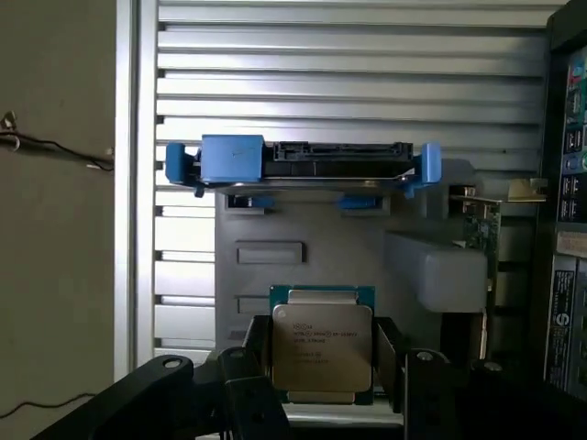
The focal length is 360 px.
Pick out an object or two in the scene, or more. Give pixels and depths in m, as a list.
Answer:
- hard drive [303, 164]: 0.153 m
- cpu [322, 341]: 0.135 m

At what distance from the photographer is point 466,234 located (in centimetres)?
26.2

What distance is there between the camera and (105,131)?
3.671ft

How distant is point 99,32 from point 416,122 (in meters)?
1.193

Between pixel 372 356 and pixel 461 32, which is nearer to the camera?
pixel 372 356

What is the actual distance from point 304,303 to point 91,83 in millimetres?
1258

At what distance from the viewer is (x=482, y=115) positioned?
0.977 feet

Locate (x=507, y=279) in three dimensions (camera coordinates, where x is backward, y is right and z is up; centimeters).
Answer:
(-30.3, 18.2, -4.7)

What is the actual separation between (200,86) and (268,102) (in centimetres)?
5.9

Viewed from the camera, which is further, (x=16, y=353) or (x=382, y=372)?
(x=16, y=353)

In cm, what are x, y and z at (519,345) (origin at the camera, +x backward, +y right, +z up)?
(-30.3, 19.2, -10.3)

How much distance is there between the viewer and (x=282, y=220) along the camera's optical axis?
0.299m

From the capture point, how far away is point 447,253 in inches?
6.51

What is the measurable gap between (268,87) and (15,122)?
0.412m

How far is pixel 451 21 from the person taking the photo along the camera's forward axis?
11.57 inches

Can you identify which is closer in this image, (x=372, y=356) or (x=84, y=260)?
(x=372, y=356)

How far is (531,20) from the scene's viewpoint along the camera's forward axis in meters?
0.291

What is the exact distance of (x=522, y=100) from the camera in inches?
11.63
